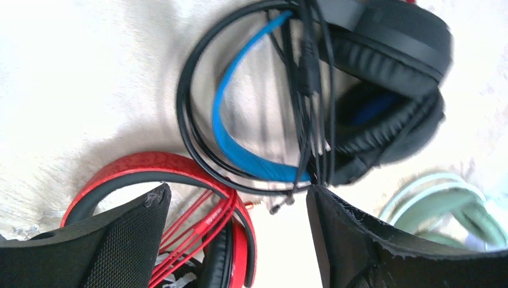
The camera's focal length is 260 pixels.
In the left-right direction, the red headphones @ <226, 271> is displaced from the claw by 0.021 meters to the left.
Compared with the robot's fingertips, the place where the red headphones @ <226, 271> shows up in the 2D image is lower.
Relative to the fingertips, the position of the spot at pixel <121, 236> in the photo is lower.
